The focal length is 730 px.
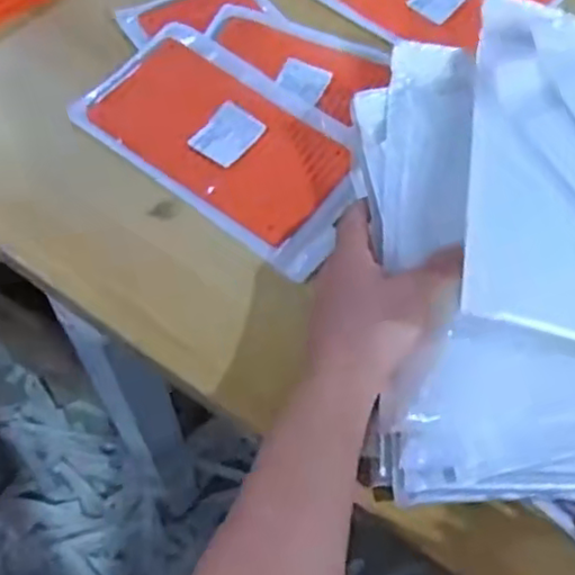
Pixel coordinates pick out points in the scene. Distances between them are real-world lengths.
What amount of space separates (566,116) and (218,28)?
305 mm

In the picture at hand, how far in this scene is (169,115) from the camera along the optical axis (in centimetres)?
55.9

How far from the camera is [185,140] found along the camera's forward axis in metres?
0.549

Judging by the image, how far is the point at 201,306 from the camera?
496 millimetres

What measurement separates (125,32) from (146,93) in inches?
3.41

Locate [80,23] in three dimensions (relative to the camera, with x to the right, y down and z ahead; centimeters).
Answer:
(-17.7, -22.7, 62.1)

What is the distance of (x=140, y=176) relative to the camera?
0.538 m

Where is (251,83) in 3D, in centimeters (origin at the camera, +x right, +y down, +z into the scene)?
(-2.8, -16.1, 57.1)

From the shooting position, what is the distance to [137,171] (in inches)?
21.25

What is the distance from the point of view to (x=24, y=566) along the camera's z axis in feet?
3.467

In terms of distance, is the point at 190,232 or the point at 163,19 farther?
the point at 163,19

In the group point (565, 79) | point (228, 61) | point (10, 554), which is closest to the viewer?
point (565, 79)

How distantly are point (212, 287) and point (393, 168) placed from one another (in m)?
0.146

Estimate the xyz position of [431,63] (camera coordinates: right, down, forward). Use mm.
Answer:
(99, -153, 492)

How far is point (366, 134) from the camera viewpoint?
490 mm

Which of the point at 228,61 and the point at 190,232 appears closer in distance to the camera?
the point at 190,232

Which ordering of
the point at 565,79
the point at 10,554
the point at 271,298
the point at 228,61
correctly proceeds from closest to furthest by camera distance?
the point at 565,79, the point at 271,298, the point at 228,61, the point at 10,554

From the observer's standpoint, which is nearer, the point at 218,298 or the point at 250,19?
the point at 218,298

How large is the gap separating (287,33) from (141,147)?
16.9cm

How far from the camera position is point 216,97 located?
0.564 meters

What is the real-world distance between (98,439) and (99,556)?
165 mm

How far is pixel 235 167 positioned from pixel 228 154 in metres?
0.011

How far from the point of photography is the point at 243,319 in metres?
0.495
